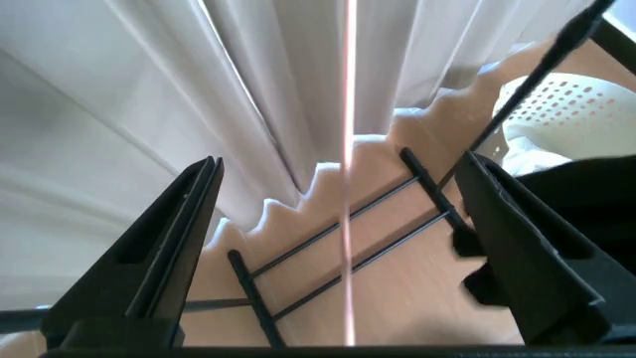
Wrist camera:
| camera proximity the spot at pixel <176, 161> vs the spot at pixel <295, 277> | the spot at pixel <176, 161> |
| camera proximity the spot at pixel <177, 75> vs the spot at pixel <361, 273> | the spot at pixel <177, 75> |
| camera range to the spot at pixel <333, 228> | 1204 millimetres |
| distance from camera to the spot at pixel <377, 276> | 1134 millimetres |
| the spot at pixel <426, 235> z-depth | 1166 millimetres |
